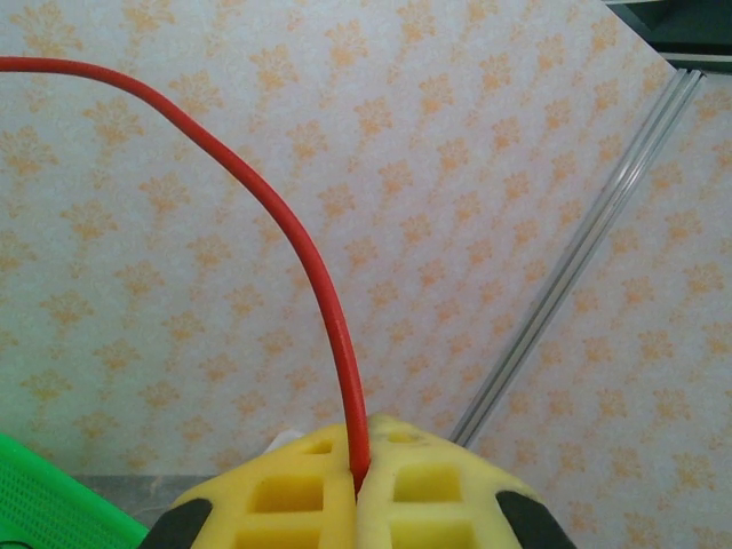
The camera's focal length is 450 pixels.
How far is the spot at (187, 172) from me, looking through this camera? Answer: 21.4 inches
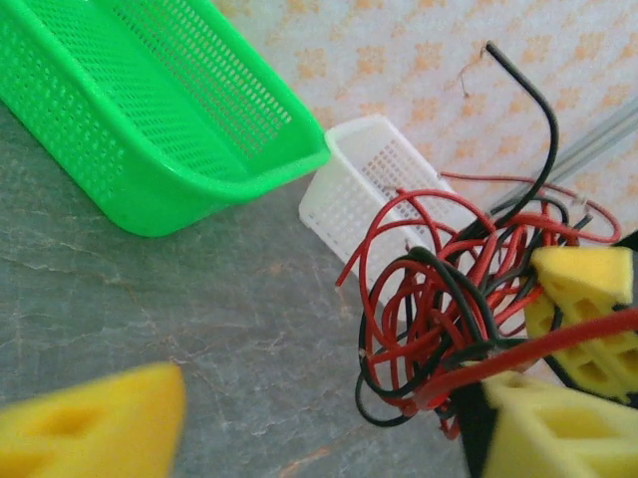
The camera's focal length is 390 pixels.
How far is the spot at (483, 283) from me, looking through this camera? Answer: 6.2 inches
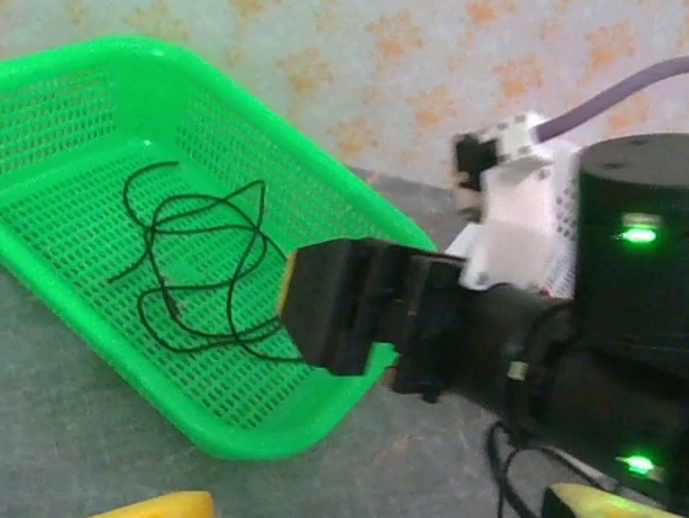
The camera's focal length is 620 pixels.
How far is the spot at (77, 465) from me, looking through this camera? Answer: 15.9 inches
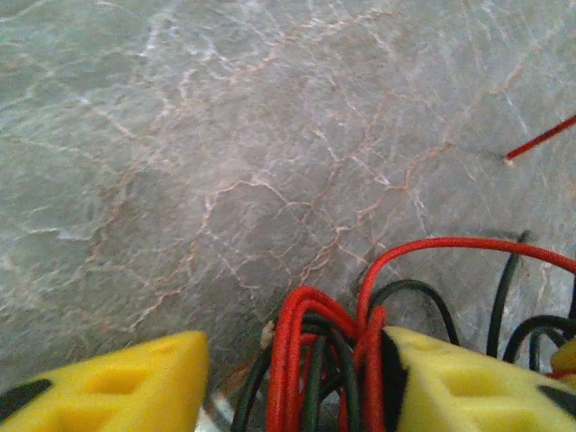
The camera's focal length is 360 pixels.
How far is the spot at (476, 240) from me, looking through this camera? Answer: 5.3 inches
